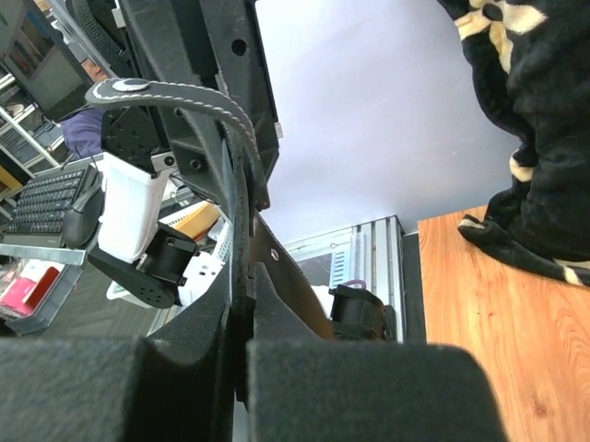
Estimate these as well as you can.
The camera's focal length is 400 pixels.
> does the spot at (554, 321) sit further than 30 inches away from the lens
No.
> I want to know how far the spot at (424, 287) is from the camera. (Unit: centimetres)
64.2 centimetres.
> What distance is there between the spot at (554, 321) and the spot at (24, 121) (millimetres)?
4466 millimetres.
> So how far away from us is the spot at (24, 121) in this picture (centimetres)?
365.6 centimetres.
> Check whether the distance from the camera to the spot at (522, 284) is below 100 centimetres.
Yes.
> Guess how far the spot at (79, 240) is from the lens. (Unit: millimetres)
539 millimetres.
